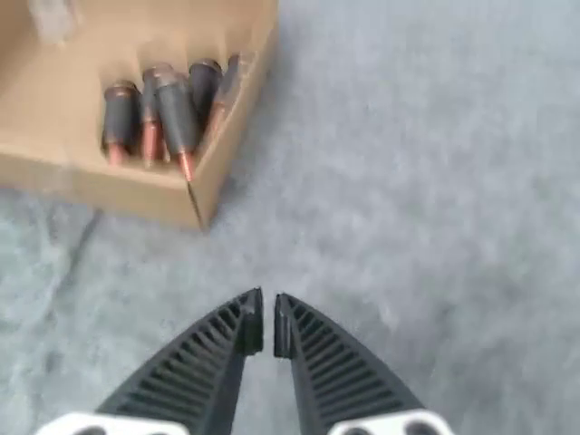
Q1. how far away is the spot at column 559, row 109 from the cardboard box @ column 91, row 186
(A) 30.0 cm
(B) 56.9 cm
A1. A

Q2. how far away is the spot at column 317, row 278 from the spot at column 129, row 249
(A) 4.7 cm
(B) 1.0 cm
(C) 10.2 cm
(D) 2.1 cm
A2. C

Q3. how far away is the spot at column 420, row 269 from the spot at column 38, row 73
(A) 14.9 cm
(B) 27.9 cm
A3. B

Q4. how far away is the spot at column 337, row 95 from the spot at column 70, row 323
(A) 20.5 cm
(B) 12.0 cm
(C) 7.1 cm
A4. A

